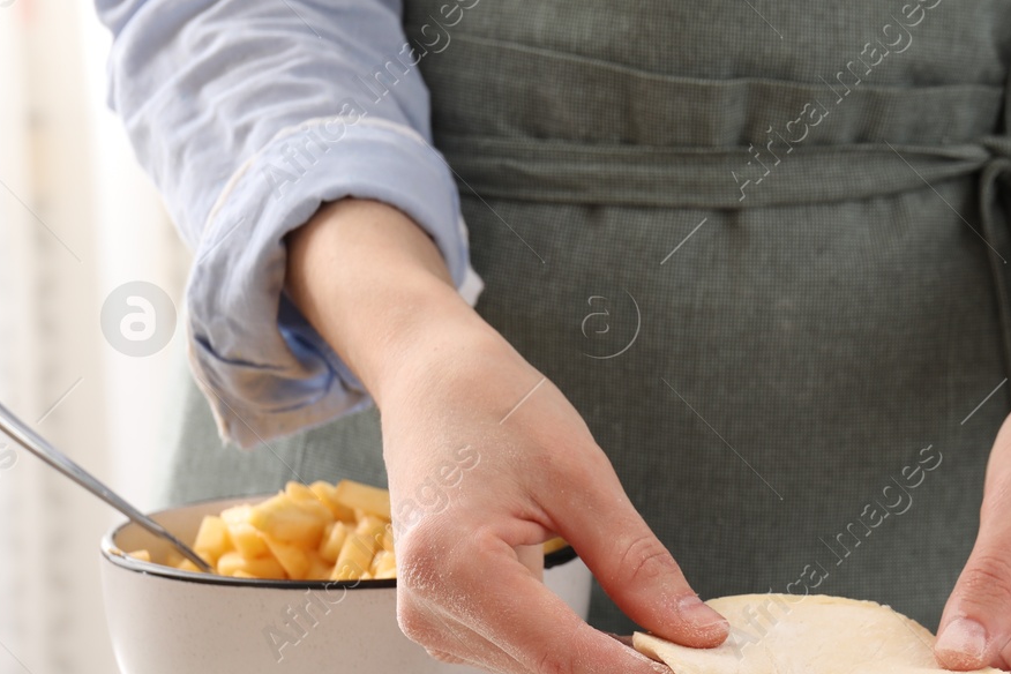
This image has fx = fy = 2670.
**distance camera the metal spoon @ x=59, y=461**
899 millimetres

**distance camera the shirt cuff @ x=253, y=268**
926 millimetres

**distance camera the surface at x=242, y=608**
862 millimetres

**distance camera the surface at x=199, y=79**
983 millimetres

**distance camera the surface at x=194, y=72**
981 millimetres

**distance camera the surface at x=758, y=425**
1034 millimetres

